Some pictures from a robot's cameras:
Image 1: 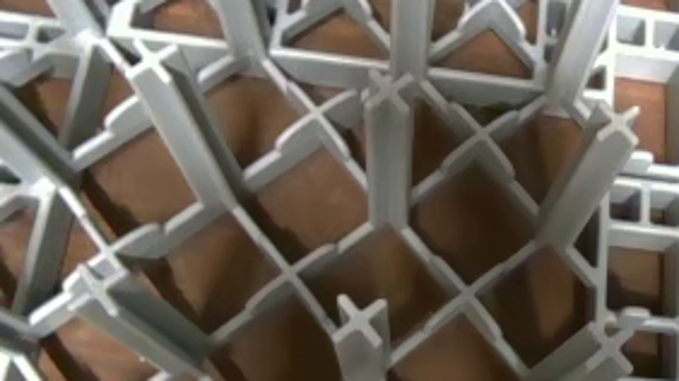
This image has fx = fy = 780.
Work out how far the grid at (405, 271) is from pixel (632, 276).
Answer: 3 in
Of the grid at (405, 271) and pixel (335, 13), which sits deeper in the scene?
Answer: pixel (335, 13)
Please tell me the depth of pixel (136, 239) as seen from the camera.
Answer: 10 in
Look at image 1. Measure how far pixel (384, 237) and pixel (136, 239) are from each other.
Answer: 3 in
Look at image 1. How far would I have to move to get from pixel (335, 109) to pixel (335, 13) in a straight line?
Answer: 2 in
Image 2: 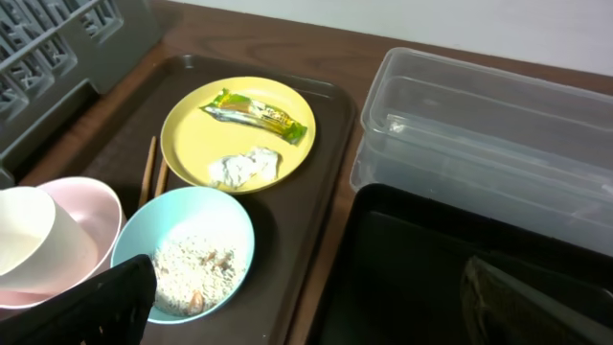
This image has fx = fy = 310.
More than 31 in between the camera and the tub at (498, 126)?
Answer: no
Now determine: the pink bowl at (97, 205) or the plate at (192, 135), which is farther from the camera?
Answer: the plate
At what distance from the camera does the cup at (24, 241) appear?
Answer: 10 in
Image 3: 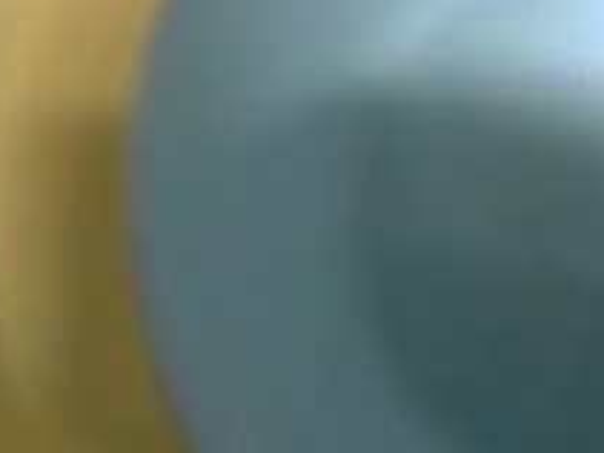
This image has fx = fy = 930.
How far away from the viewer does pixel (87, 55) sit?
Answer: 7 in
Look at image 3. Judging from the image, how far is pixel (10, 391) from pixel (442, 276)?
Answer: 3 in
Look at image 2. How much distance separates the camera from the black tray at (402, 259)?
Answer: 12 in
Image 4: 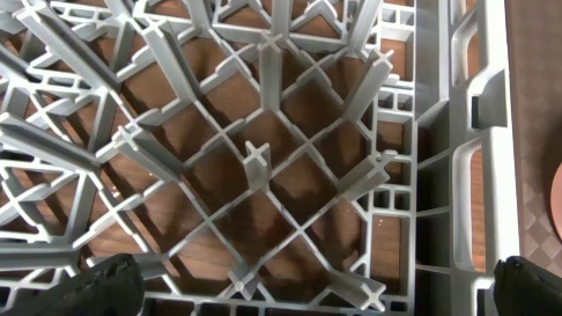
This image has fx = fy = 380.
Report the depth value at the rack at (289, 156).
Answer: 9 in
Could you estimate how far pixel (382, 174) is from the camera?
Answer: 6 in
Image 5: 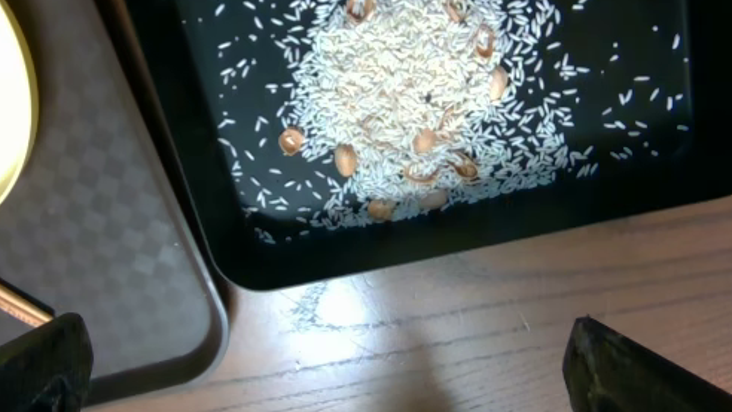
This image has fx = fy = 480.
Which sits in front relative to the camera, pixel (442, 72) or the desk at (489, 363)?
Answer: pixel (442, 72)
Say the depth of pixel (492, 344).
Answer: 12 in
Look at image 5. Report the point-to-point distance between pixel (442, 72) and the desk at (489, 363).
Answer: 7 in
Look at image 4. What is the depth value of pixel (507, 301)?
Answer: 3 in
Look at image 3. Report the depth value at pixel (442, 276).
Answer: 6 in
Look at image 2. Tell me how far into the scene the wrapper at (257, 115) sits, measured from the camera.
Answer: 15 in
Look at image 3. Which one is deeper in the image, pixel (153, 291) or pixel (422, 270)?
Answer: pixel (422, 270)
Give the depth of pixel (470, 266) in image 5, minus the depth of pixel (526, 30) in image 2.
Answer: -6 in
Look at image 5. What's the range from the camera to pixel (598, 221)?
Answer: 10 in
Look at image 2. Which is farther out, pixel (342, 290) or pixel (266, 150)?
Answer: pixel (266, 150)
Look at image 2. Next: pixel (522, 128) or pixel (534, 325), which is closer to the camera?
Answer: pixel (534, 325)
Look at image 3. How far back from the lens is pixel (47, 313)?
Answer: 6 in
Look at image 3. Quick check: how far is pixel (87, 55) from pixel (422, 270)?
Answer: 3 in
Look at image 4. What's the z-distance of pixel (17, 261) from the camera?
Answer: 7 in
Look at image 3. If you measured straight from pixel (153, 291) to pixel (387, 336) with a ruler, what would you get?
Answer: 2 in
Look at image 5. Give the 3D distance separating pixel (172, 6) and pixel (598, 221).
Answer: 9 in
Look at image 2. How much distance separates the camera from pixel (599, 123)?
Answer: 12 in
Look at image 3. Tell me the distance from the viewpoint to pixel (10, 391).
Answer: 6 in
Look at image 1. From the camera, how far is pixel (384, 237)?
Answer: 10 in
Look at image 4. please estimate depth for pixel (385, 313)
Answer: 9 in
